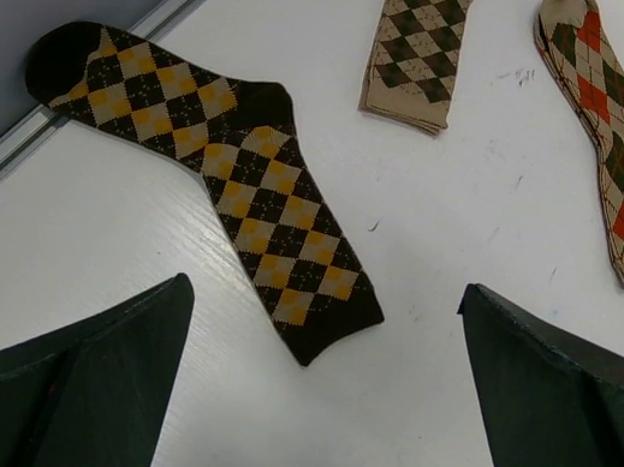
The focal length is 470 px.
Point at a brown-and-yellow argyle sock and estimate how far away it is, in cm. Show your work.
Location: (100, 76)
Opposite edges: (89, 23), (382, 316)
Size in the image = √((382 - 89)² + (316 - 23)²) = 414 px
Physical size ≈ 30.9 cm
Distance from the camera = focal length · physical size / size in the image = 470 · 30.9 / 414 = 35.1 cm
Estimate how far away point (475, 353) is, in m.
0.136
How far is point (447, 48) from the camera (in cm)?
41.5
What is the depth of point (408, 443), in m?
0.349
